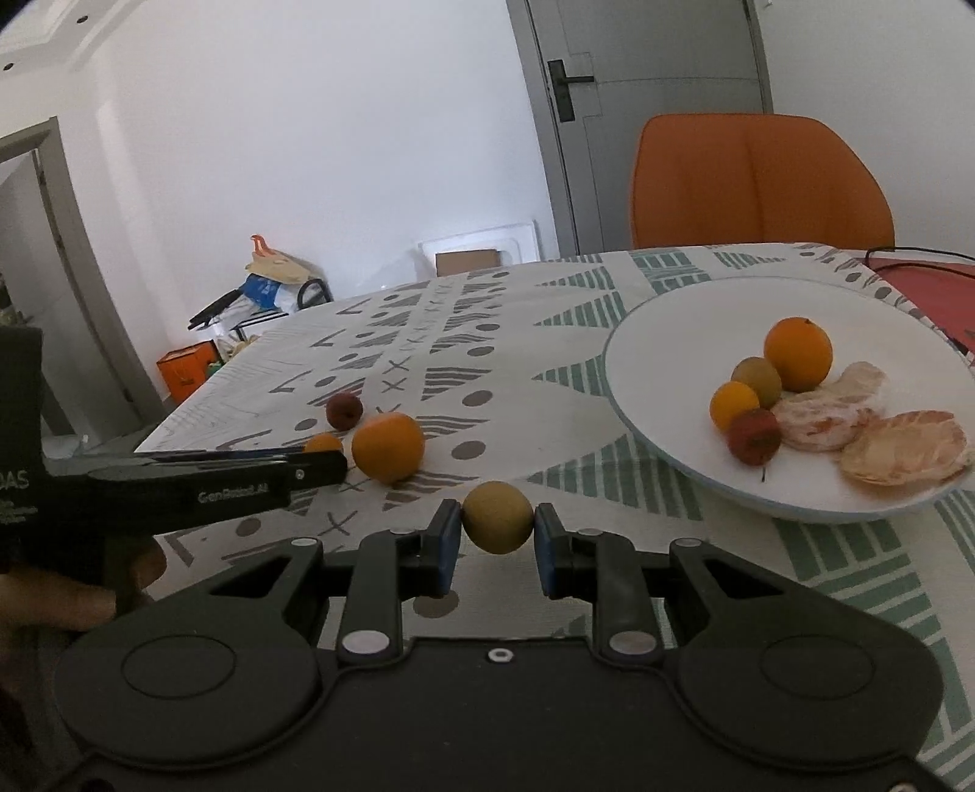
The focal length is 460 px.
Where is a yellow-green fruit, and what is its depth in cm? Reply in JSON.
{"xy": [499, 515], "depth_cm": 13.2}
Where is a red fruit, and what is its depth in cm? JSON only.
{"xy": [753, 432], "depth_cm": 17.0}
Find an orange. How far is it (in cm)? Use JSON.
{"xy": [797, 345], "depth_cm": 19.9}
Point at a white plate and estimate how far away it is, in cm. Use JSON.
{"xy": [682, 345], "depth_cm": 24.6}
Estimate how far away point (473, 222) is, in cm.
163.3
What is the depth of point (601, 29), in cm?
114.3
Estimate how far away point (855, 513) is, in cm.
11.1
